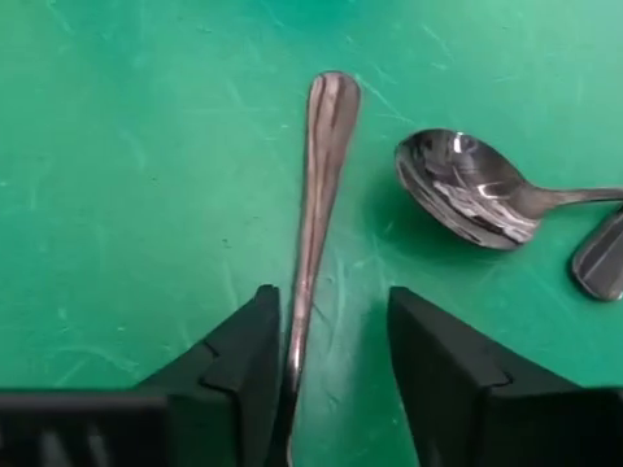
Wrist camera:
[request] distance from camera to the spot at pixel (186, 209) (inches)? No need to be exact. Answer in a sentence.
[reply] The photo places the spot at pixel (186, 209) at a depth of 5 inches.
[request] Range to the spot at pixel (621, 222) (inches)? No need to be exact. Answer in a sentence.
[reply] The camera sees the spot at pixel (621, 222) at a depth of 5 inches.
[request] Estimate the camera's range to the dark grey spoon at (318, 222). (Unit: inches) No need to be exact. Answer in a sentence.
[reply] Along the camera's viewing axis, the dark grey spoon at (318, 222) is 5 inches out.
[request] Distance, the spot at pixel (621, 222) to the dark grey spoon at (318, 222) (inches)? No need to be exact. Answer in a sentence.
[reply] The 3D distance between the spot at pixel (621, 222) and the dark grey spoon at (318, 222) comes to 4 inches.
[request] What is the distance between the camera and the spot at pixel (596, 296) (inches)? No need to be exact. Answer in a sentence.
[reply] The depth of the spot at pixel (596, 296) is 5 inches.
